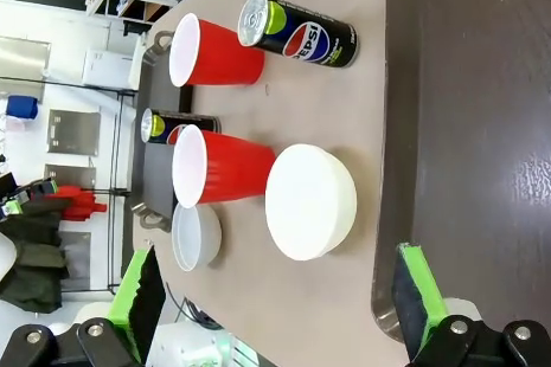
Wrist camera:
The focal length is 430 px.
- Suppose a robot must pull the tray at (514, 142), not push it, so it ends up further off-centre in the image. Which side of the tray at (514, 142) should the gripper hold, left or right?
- Right
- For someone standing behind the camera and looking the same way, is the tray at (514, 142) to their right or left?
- Right
